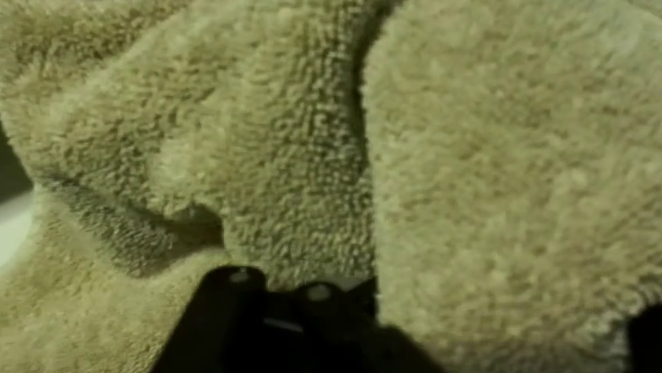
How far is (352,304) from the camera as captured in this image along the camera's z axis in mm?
119

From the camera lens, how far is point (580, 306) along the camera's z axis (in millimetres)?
109

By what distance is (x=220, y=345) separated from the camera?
0.342 ft

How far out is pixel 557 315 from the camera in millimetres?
110

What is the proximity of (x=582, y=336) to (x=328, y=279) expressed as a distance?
0.07 meters

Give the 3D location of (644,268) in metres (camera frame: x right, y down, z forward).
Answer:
(0.060, 0.016, 0.107)

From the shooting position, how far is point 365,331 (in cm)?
10.2

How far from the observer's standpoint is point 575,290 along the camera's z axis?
0.11 m

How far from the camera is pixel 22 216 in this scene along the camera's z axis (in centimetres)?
34.9

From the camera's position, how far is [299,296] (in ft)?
0.41

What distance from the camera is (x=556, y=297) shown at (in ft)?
0.36

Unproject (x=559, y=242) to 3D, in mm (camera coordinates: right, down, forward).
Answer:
(45, 11, 113)

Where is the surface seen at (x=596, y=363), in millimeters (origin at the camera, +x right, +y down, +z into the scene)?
(51, 34, 109)
